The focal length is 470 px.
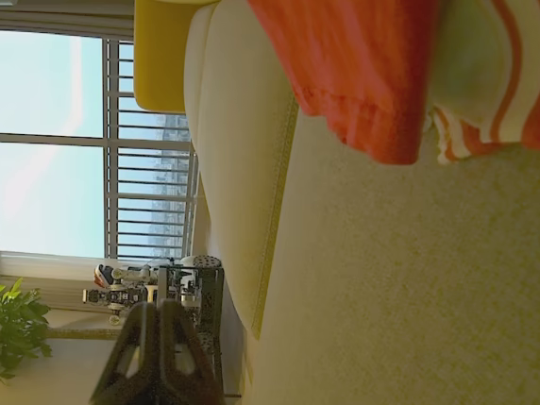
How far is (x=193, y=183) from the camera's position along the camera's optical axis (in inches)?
167.29

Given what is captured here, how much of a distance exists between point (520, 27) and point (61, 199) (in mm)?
4435

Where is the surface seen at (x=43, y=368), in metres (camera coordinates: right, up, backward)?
(-1.795, -1.328, -3.342)

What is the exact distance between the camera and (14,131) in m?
3.848

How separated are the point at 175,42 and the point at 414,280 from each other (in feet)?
9.210

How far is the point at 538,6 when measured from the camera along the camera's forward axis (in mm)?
161

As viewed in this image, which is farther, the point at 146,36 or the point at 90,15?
the point at 90,15

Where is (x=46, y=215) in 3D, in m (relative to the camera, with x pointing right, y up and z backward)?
(-2.103, -0.090, -4.145)

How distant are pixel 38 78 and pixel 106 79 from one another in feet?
1.895

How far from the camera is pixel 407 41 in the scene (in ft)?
0.556

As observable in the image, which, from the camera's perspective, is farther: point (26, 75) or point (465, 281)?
point (26, 75)

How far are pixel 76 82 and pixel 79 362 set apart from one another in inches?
92.91

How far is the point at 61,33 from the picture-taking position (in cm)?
352.7

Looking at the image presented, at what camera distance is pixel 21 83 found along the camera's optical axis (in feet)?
12.252

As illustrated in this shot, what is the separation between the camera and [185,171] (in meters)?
4.259

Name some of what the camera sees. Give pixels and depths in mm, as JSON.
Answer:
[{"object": "plant", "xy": [10, 323], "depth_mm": 3302}, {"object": "garment", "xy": [397, 22], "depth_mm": 169}]

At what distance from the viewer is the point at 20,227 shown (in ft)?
13.545

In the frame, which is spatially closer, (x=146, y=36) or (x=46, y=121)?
(x=146, y=36)
